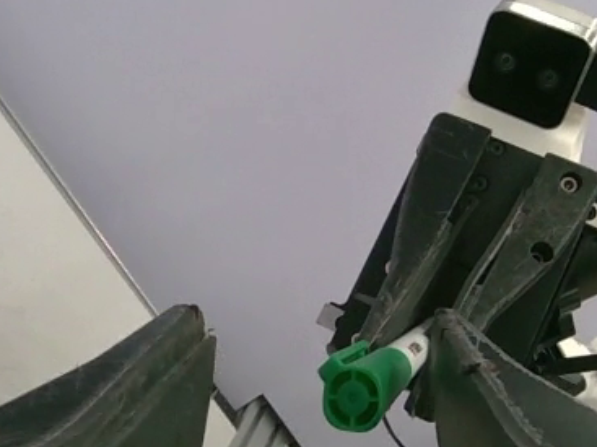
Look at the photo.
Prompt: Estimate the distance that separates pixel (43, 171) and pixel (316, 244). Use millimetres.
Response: 302 millimetres

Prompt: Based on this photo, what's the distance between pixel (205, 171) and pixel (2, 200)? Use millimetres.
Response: 221 millimetres

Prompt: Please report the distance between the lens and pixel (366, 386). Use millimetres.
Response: 150 millimetres

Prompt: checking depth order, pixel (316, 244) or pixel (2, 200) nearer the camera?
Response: Pixel (2, 200)

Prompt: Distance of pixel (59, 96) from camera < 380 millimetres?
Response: Nope

